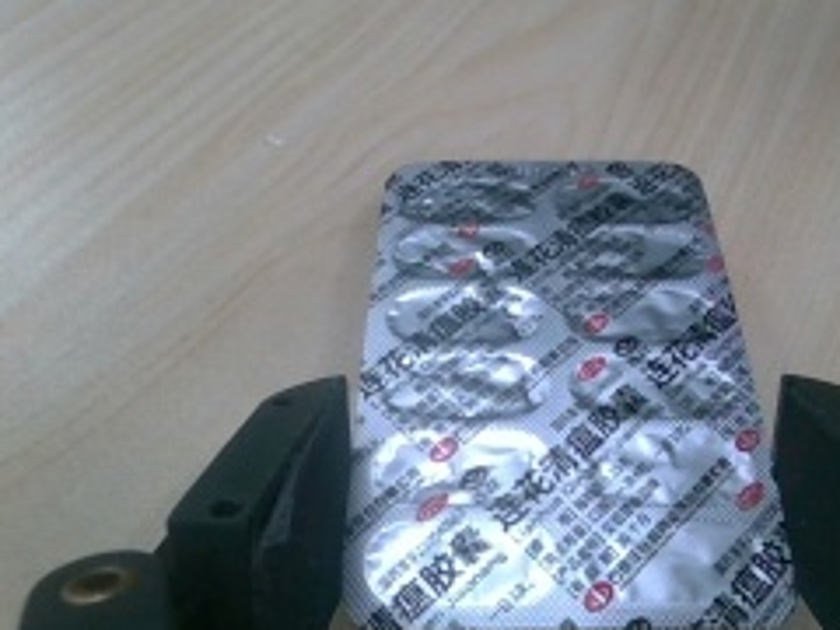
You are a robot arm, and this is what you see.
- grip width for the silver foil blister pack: 51mm
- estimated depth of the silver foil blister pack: 92mm
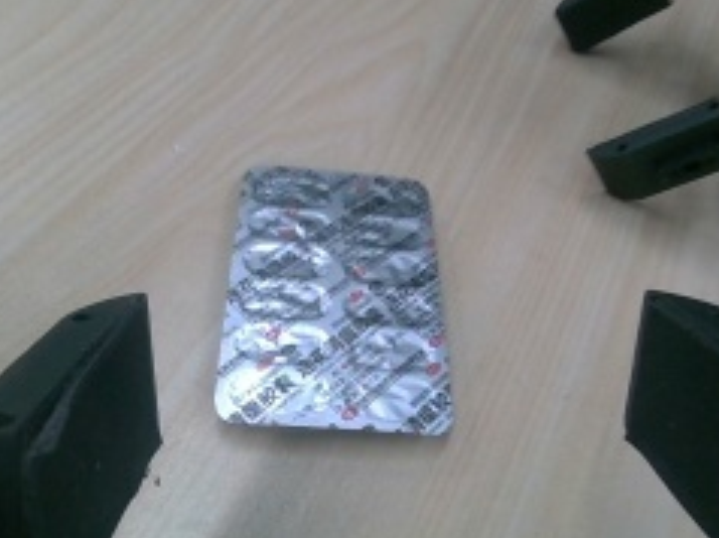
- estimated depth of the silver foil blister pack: 163mm
